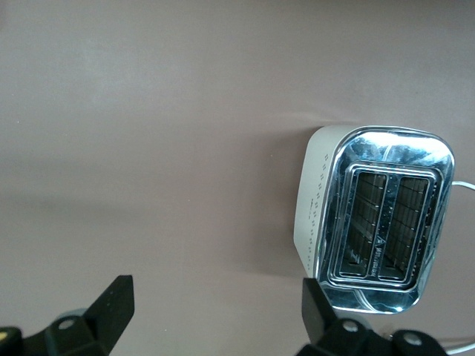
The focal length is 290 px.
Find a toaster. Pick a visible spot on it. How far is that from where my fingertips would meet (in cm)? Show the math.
Where the fingertips would meet: pixel (220, 283), depth ≈ 16.4 cm
Toaster: pixel (376, 182), depth ≈ 36.1 cm
Ahead = object depth - fingertip depth = 36.1 - 16.4 = 19.7 cm
Right of the fingertips ≈ 18.4 cm
Down from the fingertips ≈ -5.6 cm
Straight-line distance = √(ahead² + right² + down²) = √(19.7² + 18.4² + (-5.6)²) = 27.5 cm
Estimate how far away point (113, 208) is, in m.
0.546
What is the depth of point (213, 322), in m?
0.594
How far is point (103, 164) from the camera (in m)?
0.529
